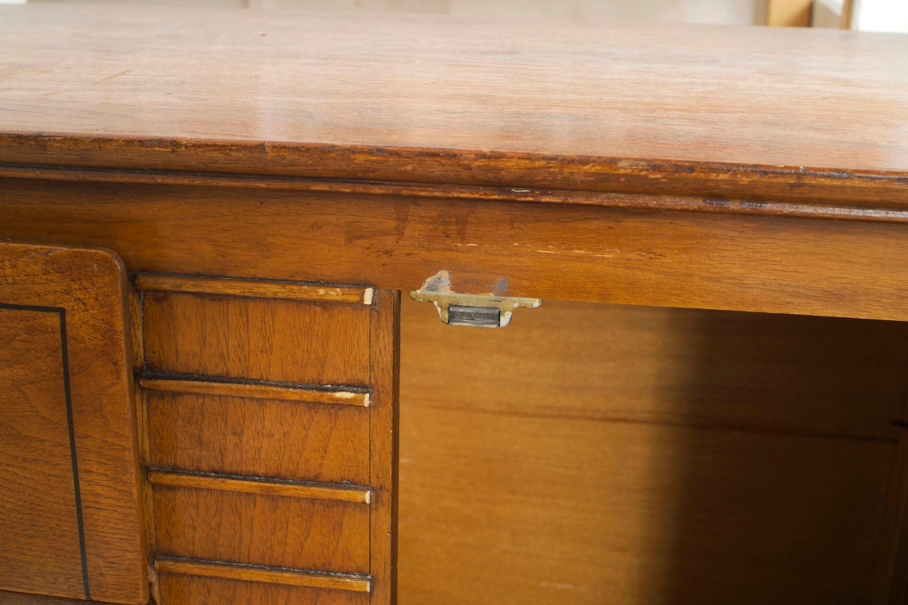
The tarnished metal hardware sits 46.7 cm from the camera.
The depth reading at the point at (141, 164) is 44.4 cm.
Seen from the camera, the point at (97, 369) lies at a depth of 47.0 cm.
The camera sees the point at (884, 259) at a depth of 43.9 cm.
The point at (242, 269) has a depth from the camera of 46.8 cm.
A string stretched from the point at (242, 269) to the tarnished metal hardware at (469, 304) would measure 9.3 cm.
